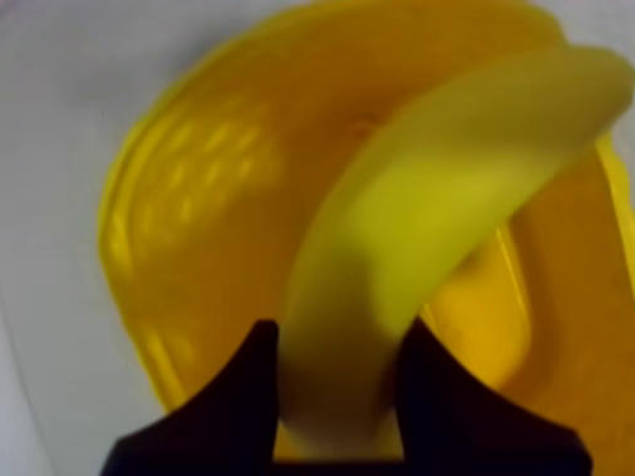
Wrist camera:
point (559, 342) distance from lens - 0.235 m
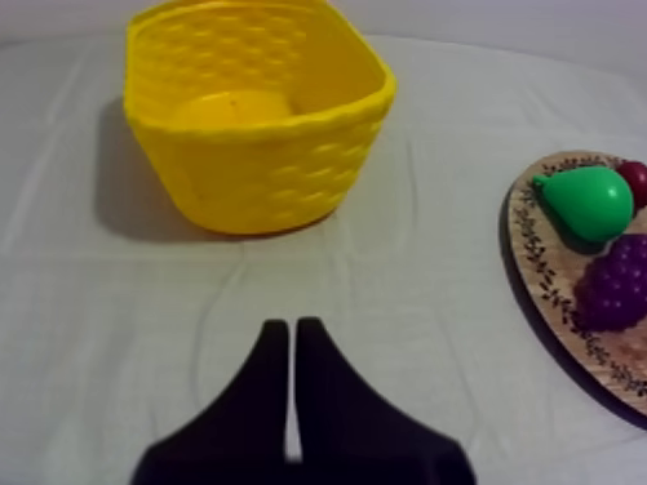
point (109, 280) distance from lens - 0.340 m
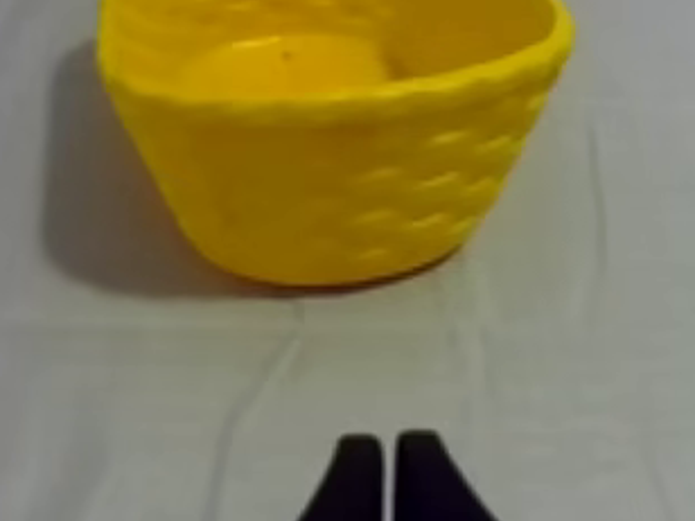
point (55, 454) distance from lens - 0.319 m
